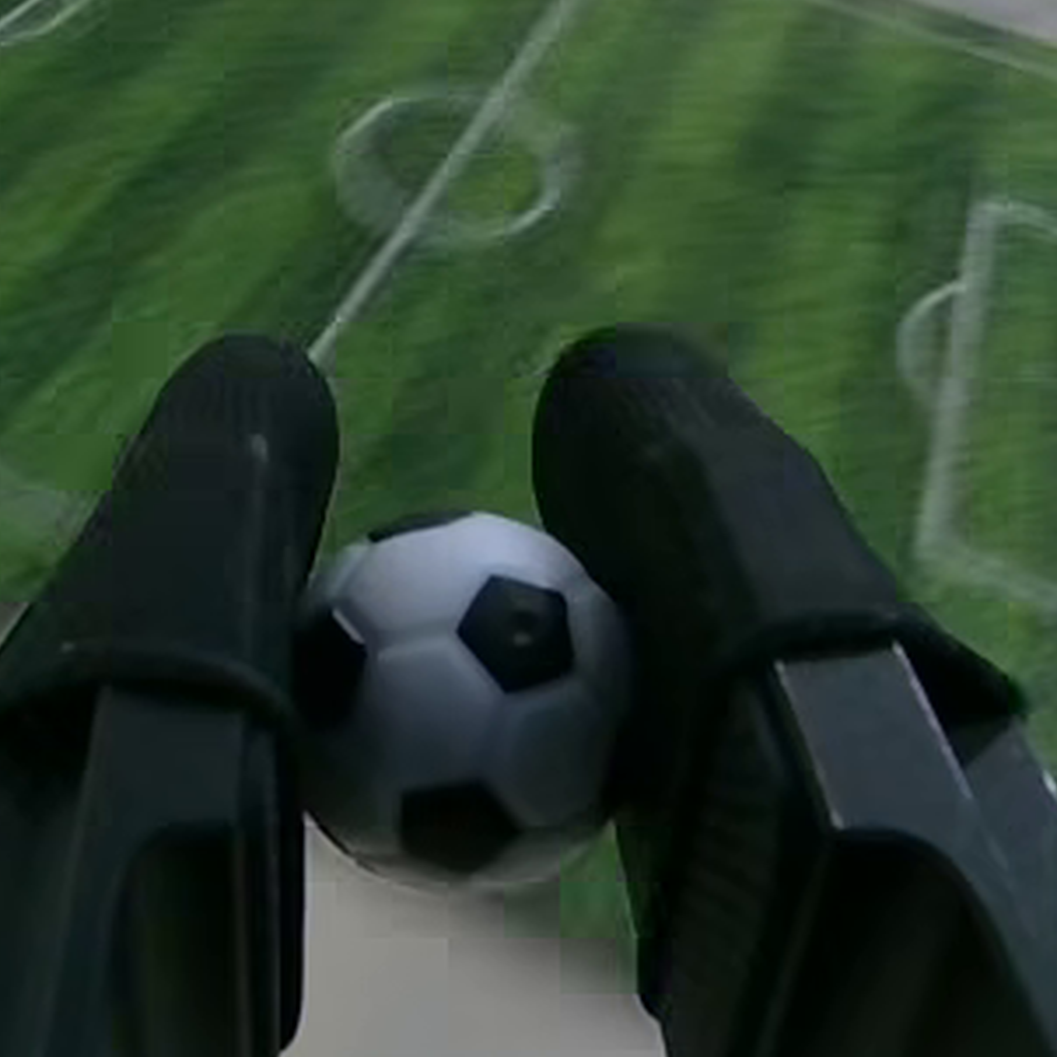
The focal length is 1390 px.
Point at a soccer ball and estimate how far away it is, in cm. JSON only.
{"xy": [456, 694], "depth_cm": 7.5}
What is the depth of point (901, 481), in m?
0.163
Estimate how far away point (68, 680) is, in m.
0.062
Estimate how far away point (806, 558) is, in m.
0.068
